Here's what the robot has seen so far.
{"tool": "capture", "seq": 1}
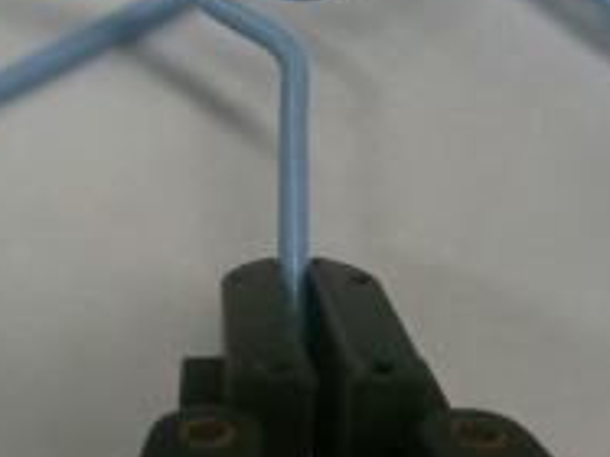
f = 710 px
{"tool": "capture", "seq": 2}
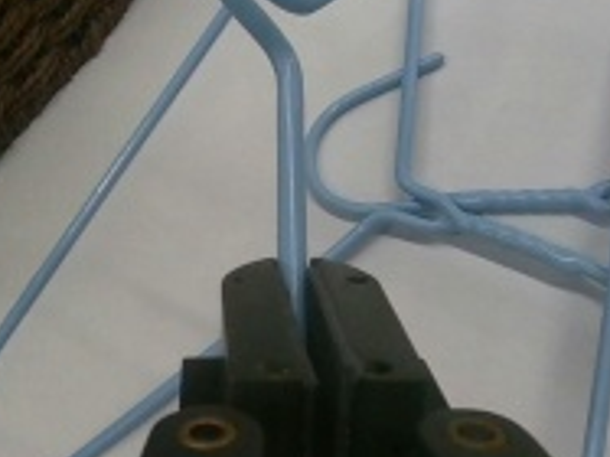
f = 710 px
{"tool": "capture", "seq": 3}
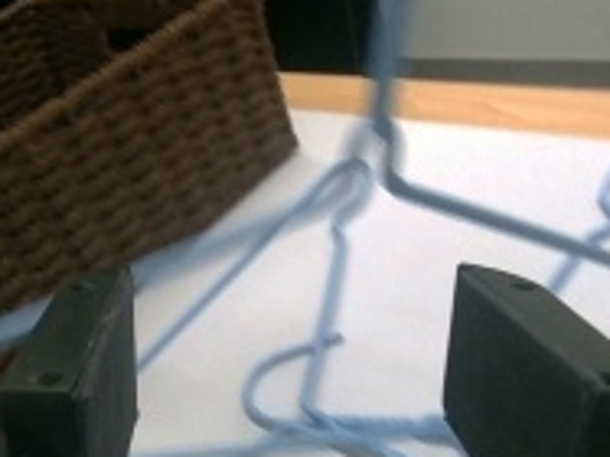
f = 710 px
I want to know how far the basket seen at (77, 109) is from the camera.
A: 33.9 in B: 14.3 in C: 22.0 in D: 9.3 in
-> B: 14.3 in
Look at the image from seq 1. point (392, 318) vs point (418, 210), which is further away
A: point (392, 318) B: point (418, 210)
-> B: point (418, 210)
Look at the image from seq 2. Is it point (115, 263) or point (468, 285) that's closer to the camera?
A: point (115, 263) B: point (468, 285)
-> B: point (468, 285)
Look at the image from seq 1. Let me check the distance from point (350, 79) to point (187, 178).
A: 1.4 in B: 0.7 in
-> A: 1.4 in
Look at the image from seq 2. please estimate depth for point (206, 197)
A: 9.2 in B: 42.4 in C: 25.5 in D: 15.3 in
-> A: 9.2 in
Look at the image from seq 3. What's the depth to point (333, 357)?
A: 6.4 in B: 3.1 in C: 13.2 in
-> C: 13.2 in
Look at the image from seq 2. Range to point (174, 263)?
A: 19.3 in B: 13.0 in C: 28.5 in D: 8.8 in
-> D: 8.8 in
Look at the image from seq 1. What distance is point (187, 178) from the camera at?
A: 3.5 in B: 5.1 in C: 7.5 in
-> B: 5.1 in
